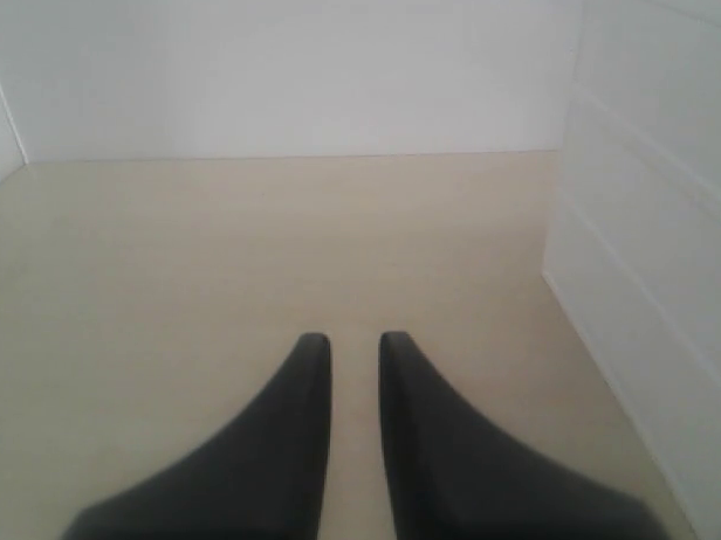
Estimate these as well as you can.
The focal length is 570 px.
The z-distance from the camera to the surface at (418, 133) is 52.7 centimetres.
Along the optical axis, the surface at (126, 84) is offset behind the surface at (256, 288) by 14.6 centimetres.
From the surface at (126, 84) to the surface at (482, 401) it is 41.9 centimetres.
